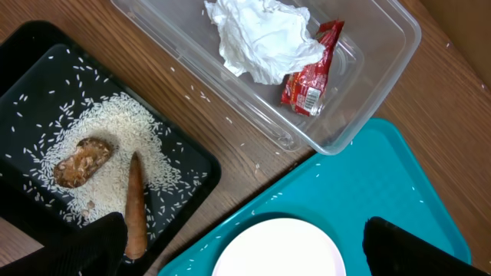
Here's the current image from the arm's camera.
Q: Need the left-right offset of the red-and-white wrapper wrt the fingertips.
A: 0.087 meters to the right
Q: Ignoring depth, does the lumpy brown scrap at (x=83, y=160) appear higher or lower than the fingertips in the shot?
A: higher
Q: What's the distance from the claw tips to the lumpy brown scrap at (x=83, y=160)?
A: 0.260 meters
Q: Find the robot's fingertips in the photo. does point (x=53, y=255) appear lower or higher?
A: lower
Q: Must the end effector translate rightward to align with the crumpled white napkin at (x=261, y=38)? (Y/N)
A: Y
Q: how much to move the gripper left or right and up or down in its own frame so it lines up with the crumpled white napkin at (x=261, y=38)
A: 0.018 meters to the right, 0.049 meters up
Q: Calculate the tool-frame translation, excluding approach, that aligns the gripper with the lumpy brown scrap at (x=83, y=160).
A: 0.184 meters to the left, 0.073 meters down
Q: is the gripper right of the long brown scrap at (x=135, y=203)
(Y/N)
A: Y
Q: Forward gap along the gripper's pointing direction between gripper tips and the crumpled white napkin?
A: 0.252 meters
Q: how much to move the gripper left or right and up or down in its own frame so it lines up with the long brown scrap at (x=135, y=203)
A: 0.131 meters to the left, 0.126 meters down
